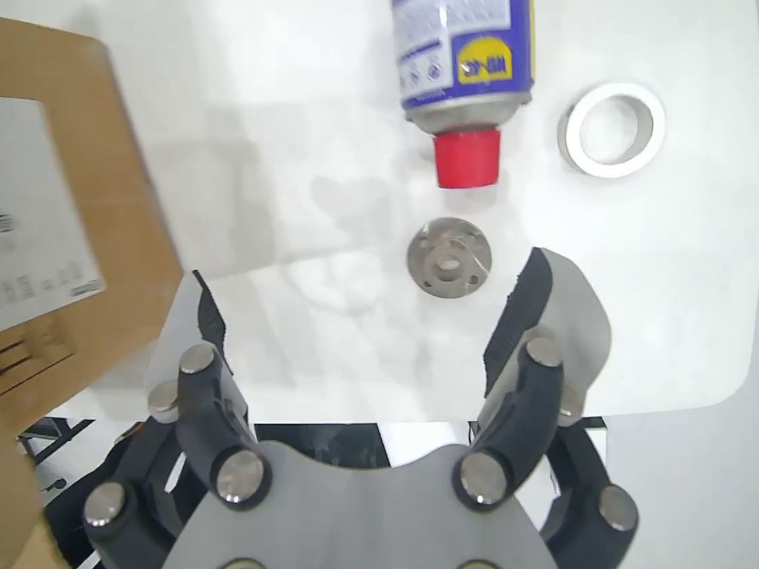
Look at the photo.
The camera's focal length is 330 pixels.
[request] When grasped by the same hand, would the metal hub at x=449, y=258 stick out less far from the fingers than the red cap at x=467, y=158?
[reply] no
[request] Suppose the metal hub exactly fills one box and the red cap at x=467, y=158 exactly fills another. Which box holds the metal hub, the smaller box or the bigger box?
[reply] the bigger box
